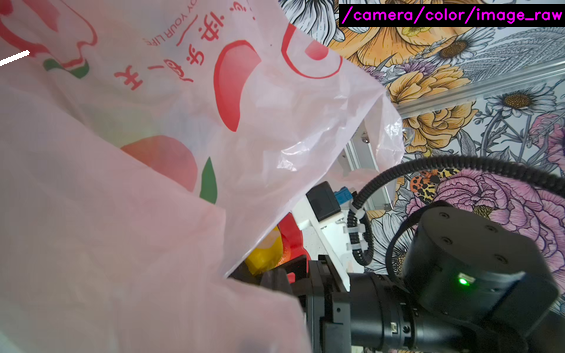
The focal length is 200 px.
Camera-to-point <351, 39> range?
Approx. 0.462 m
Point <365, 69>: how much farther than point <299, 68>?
Approx. 0.369 m
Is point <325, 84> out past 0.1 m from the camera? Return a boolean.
True
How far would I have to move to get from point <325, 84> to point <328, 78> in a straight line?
Approx. 0.007 m
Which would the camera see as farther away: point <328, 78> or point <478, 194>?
Point <478, 194>
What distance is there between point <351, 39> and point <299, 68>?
Approx. 0.370 m
